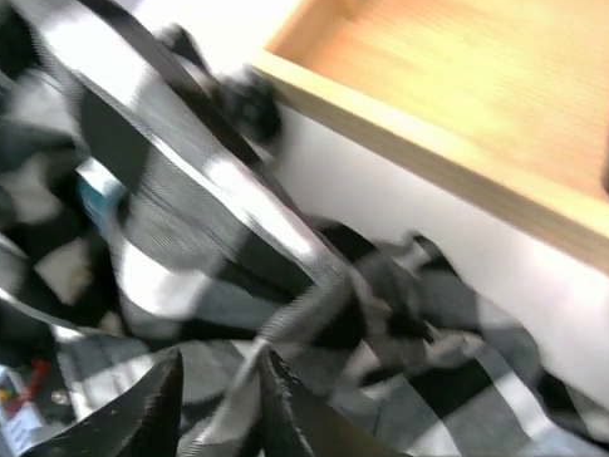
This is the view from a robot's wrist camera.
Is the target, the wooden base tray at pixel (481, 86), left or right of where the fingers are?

right

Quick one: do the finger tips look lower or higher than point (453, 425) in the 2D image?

higher

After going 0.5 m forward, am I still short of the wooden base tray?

no

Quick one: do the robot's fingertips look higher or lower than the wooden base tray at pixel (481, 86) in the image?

lower

